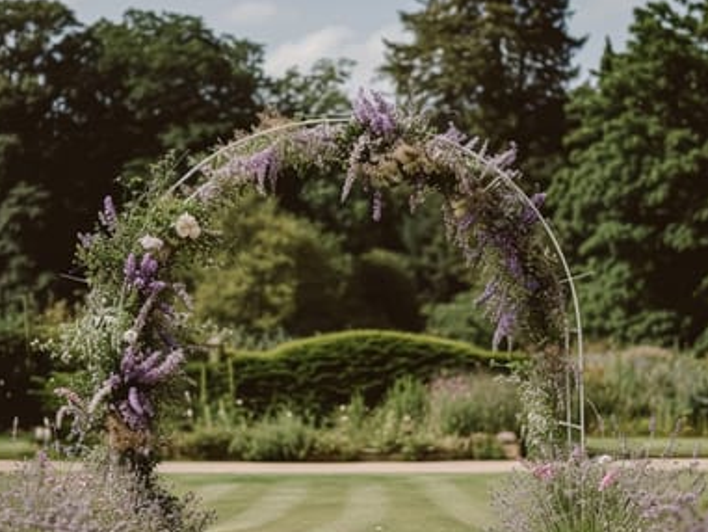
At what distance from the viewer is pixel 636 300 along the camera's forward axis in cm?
3348

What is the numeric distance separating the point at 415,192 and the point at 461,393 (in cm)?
1266

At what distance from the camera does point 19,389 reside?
25.6 m

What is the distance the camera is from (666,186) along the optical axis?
3149cm

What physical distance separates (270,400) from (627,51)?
1630 cm

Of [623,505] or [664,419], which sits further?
[664,419]

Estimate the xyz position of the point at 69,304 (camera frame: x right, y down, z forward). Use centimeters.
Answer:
(-774, 104, 3932)

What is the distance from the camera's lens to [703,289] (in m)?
31.7

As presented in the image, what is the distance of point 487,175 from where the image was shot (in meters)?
9.74

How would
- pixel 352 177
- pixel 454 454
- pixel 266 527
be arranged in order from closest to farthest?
1. pixel 352 177
2. pixel 266 527
3. pixel 454 454

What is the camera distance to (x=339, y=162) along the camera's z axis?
9.61 metres

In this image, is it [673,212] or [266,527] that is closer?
[266,527]

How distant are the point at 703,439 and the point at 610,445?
259cm

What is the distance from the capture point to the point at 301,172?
9639 millimetres

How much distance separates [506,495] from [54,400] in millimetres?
14205

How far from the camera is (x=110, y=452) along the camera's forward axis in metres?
8.90

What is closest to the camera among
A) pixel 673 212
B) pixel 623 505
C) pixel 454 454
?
pixel 623 505

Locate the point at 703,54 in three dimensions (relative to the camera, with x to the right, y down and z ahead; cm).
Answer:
(801, -484, 3322)

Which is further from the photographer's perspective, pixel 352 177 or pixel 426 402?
pixel 426 402

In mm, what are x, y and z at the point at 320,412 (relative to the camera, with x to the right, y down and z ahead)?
(-526, 2296, 22727)

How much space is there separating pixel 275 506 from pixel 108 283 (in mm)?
5651

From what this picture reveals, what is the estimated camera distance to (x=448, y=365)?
2288 centimetres

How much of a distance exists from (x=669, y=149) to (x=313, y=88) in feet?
63.4
